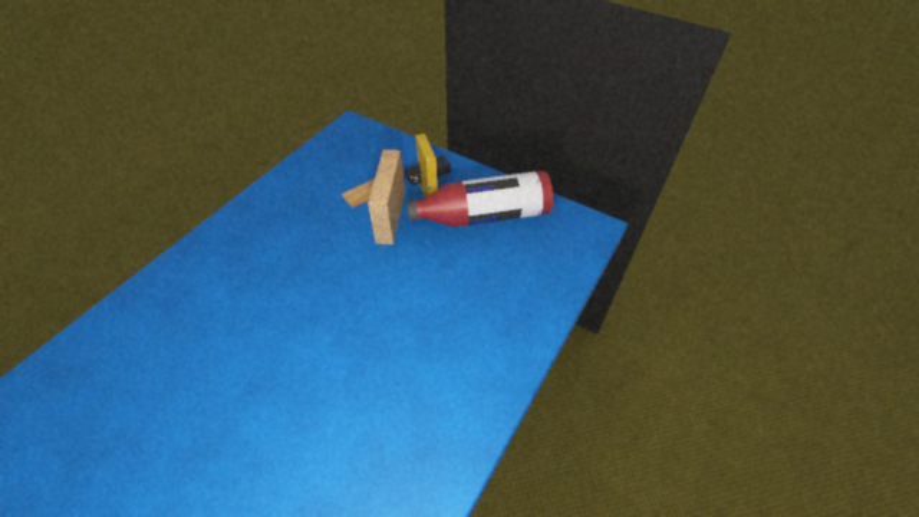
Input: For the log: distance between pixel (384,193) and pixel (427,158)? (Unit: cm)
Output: 8.0 cm
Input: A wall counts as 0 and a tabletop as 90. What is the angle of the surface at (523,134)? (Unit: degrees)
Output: 0 deg
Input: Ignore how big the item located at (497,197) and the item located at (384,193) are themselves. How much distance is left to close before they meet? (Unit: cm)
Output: 1.4 cm
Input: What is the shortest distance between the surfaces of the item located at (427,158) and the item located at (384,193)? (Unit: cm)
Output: 2.7 cm
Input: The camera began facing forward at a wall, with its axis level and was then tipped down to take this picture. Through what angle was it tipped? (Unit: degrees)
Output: 51 deg
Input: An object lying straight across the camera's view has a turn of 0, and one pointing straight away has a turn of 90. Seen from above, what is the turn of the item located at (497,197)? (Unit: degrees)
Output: 11 deg
